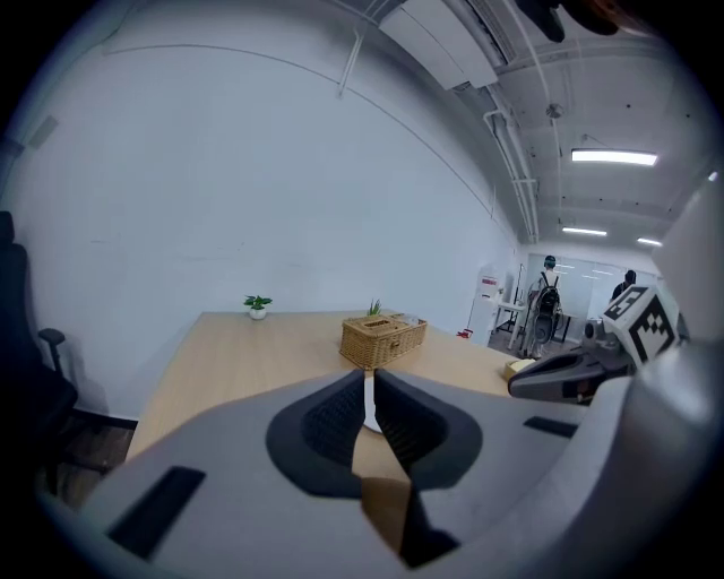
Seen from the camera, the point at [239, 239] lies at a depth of 0.608 meters.
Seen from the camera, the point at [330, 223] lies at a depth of 0.841 meters.
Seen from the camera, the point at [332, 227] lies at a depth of 0.849 meters.
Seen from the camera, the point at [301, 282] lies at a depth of 0.796 meters.
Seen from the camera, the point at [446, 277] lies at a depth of 1.607 meters.
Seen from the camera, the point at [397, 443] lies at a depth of 0.077 meters.
